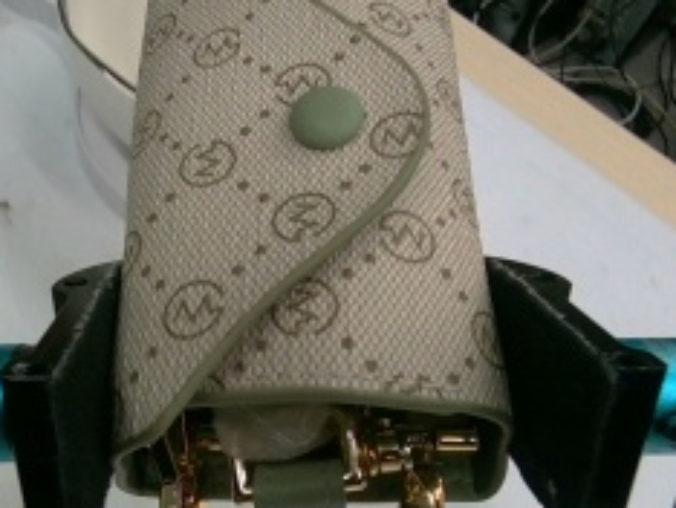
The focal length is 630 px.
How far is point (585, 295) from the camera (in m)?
0.279
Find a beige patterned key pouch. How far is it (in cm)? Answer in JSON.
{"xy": [307, 365], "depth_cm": 8.9}
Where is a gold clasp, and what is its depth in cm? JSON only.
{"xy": [423, 506], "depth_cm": 9.5}
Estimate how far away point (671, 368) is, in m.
0.083
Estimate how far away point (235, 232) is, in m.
0.097
